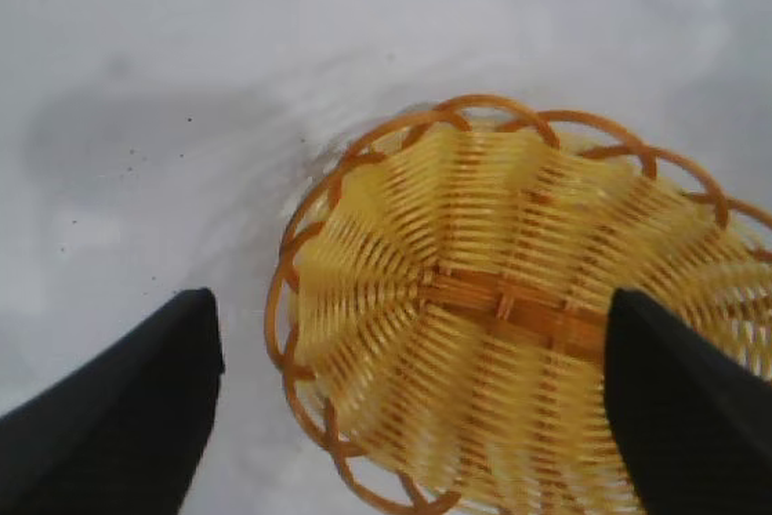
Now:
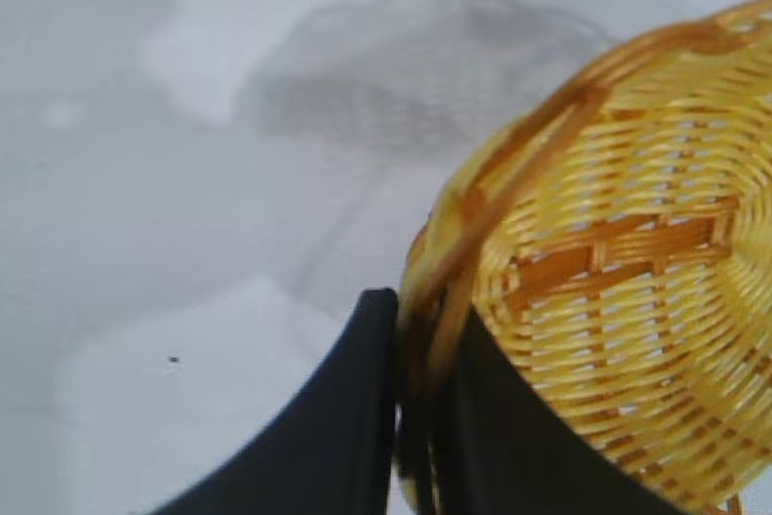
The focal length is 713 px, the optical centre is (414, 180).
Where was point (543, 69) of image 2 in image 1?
out of view
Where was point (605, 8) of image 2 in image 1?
out of view
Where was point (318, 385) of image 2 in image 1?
on the gripper
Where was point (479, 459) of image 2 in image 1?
on the gripper
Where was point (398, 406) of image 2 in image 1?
on the gripper
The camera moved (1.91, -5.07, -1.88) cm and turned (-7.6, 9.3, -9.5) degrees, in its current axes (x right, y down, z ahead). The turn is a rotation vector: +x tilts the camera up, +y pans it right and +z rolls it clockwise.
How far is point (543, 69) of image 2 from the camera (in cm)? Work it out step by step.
Match in image 1: out of view, so can't triangulate
Depth ≈ 28.5 cm
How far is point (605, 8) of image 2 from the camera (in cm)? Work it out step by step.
Match in image 1: out of view, so can't triangulate
Depth ≈ 28.7 cm
